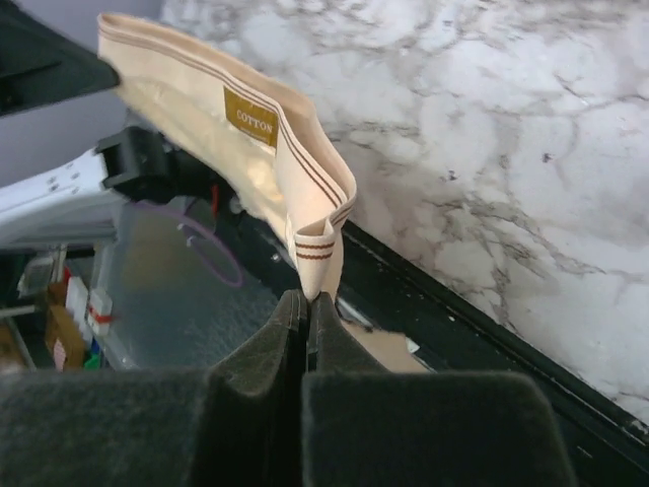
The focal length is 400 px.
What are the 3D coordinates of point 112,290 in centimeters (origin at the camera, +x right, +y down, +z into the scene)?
(-48.1, 9.9, 87.9)

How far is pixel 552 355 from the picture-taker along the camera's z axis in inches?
12.73

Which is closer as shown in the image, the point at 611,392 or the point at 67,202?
the point at 611,392

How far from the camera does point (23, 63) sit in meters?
0.266

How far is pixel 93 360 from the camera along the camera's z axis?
1.876 metres

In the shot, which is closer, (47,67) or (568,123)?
(47,67)

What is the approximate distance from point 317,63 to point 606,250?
0.346 meters

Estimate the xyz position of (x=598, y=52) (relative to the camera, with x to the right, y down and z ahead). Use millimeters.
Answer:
(198, -142, 287)

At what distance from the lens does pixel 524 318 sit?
13.18 inches

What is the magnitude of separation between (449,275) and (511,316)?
0.210ft

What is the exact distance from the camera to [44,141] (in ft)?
2.240

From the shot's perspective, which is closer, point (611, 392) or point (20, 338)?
point (611, 392)

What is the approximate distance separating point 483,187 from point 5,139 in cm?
73.7

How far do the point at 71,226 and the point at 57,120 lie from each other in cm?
19.2

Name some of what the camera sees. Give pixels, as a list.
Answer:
- gold label (250,119)

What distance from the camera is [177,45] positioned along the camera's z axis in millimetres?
255

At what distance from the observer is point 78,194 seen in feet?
1.571

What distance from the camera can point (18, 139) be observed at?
0.655m
